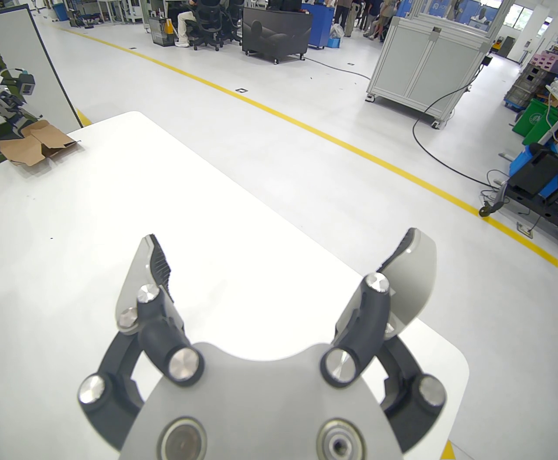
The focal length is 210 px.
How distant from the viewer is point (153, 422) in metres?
0.05

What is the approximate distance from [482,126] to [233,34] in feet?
11.76

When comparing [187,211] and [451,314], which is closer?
[187,211]

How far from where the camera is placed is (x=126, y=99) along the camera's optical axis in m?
1.66

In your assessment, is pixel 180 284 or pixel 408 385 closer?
pixel 408 385

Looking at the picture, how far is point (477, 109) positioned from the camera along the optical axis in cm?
294.2

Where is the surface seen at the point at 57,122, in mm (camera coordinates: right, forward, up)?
(-1187, 1035, 513)

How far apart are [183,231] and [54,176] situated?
348 millimetres

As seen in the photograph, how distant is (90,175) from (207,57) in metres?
2.94

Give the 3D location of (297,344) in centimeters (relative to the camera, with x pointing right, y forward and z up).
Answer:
(2.9, 28.5, -17.9)

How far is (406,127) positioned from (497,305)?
1.88m

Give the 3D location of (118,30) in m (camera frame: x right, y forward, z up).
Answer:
(-2.188, 2.635, 2.589)

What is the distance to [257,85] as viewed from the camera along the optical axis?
2.29 metres

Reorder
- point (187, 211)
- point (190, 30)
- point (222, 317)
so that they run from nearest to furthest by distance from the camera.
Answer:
point (222, 317), point (187, 211), point (190, 30)

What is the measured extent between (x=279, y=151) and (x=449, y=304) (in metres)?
1.41

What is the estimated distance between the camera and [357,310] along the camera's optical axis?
73mm

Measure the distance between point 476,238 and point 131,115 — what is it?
6.351ft

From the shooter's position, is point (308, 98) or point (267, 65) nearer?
point (308, 98)

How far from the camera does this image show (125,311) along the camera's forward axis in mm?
77

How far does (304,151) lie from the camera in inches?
65.38

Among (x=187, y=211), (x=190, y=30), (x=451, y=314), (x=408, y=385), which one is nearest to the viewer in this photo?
(x=408, y=385)

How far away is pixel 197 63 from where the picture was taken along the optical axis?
2.40 m

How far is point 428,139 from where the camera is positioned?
2.10m
